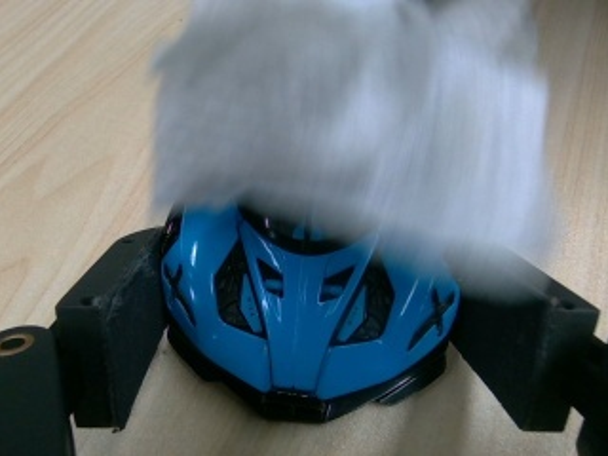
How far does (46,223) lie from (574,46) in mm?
190

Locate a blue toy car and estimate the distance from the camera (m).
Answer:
(304,320), 0.076 m

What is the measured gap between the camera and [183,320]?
0.08 m

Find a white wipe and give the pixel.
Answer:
[356, 124]

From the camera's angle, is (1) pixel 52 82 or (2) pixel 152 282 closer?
(2) pixel 152 282

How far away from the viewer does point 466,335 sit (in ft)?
0.28

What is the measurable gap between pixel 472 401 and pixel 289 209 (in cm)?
6.3

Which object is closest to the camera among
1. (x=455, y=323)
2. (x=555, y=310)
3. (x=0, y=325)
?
(x=555, y=310)

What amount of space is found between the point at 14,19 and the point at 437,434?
0.739 feet

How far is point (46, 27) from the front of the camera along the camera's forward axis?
0.17m

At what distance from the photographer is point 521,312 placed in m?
0.07

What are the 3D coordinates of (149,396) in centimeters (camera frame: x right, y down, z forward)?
(-3.8, 4.2, 9.8)

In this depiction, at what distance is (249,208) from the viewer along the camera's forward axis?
8.3cm

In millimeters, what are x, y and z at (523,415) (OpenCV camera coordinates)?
(36, 31, 71)

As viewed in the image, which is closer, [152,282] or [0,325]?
[152,282]

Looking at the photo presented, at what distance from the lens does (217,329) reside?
0.08 meters

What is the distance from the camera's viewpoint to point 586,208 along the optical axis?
0.12 metres

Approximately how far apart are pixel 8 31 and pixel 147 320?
0.17 m

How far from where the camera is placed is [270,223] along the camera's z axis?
0.08 meters
